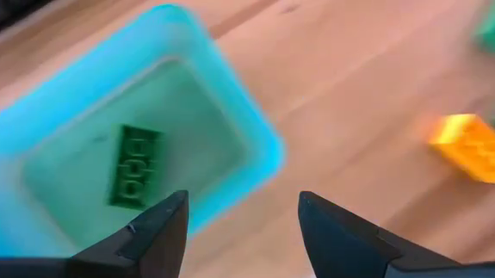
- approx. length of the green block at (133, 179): 6.3 cm
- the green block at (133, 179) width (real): 3.3 cm
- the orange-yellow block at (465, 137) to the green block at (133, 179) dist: 28.8 cm
